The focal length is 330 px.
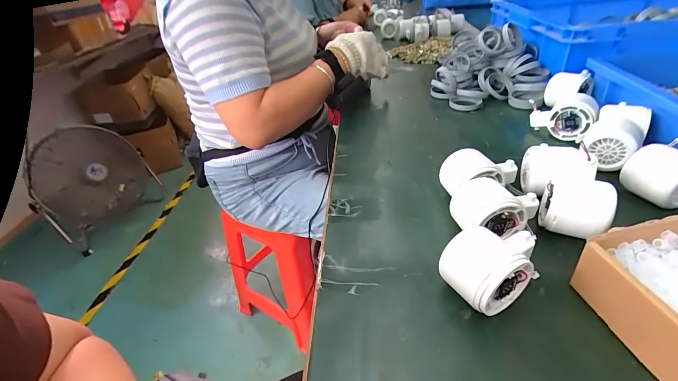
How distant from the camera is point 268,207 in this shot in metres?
0.728

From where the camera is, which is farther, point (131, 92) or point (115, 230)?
point (131, 92)

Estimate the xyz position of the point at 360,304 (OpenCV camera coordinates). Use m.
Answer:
(0.019, 0.101, 0.294)

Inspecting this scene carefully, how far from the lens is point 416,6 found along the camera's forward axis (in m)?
1.689

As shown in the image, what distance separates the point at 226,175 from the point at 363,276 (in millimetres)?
503

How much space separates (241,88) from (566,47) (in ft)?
1.840

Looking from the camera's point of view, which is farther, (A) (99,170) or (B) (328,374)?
(A) (99,170)

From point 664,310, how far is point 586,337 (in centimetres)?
5.7

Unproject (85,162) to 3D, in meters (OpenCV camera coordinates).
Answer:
(-1.126, -0.123, 1.475)

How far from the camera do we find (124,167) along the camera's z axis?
161.8 cm

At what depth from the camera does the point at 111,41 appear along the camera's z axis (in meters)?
1.600

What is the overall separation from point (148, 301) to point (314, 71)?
1.273m

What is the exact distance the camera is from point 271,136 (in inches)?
22.42

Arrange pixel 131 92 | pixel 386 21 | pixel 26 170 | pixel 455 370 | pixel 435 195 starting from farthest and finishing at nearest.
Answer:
pixel 131 92 > pixel 26 170 > pixel 386 21 > pixel 435 195 > pixel 455 370

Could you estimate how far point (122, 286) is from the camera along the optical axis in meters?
1.418

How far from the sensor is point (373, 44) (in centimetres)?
66.2

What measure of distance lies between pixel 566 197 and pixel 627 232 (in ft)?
0.204

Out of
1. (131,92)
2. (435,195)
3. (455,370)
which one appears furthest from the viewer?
(131,92)

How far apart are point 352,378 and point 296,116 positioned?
428 millimetres

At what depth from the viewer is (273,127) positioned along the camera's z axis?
21.79 inches

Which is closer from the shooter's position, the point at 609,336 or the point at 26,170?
the point at 609,336

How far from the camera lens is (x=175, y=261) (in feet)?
4.973

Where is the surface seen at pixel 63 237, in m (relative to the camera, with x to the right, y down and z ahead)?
(-1.164, 0.201, 1.403)
